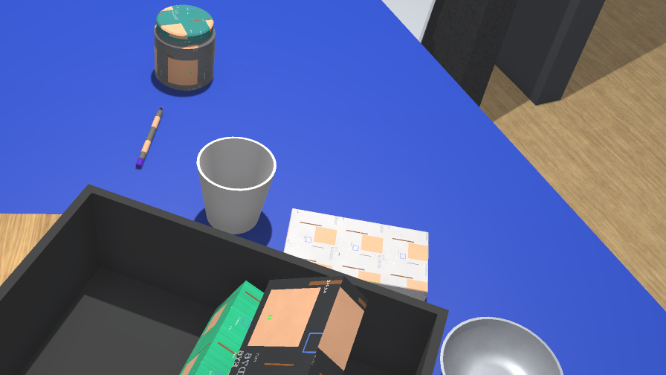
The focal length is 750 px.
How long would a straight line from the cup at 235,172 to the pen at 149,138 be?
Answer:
About 14.6 centimetres apart.
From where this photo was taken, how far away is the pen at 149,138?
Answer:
Around 98.2 centimetres.
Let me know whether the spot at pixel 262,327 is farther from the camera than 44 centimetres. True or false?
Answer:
true
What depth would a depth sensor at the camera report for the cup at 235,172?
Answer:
The camera is 91.5 centimetres from the cup at 235,172.
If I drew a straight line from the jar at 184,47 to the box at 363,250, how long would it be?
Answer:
Around 39.0 centimetres, point to point.
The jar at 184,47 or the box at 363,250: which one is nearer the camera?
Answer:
The box is closest.
